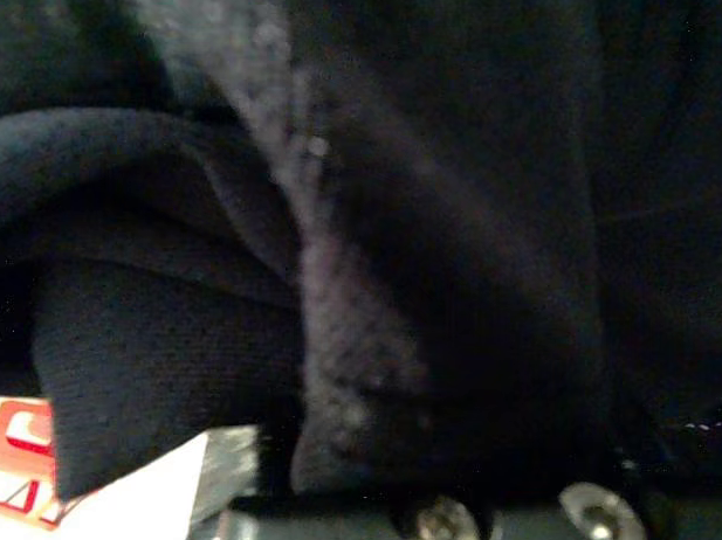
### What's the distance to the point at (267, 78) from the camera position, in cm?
6.4

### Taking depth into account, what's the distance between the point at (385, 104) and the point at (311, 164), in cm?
1.3

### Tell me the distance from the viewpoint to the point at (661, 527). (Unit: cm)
6.1

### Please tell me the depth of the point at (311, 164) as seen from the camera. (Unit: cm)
6.3

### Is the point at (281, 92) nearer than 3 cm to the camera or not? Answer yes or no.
No

